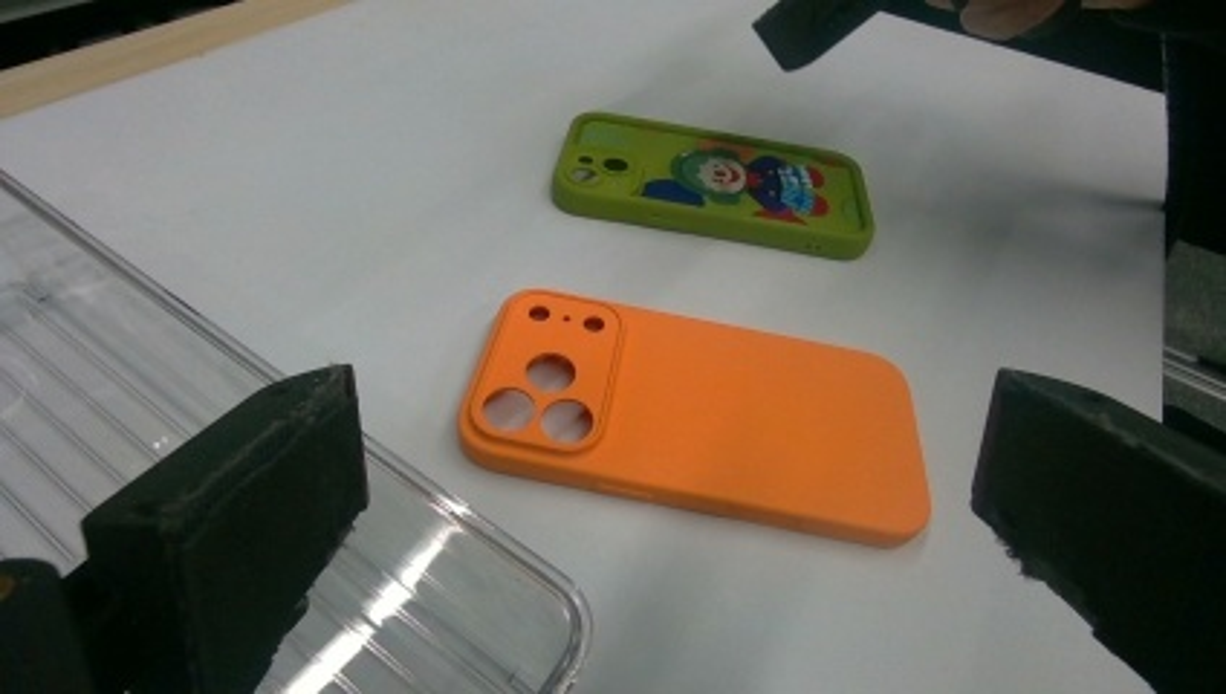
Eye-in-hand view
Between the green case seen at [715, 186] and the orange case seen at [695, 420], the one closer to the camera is the orange case.
